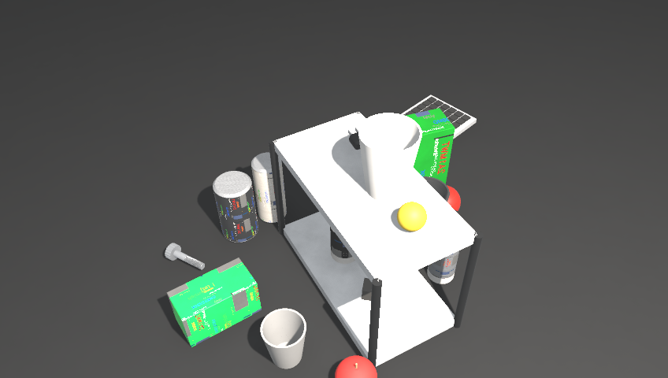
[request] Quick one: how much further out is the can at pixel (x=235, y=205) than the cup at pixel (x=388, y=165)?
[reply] About 0.225 m.
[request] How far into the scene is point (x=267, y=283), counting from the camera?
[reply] About 0.992 m.
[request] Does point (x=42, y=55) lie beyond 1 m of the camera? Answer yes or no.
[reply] Yes.
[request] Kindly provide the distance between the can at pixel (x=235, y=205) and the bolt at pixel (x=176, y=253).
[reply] About 0.139 m.
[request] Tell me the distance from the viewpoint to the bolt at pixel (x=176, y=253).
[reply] About 1.017 m.
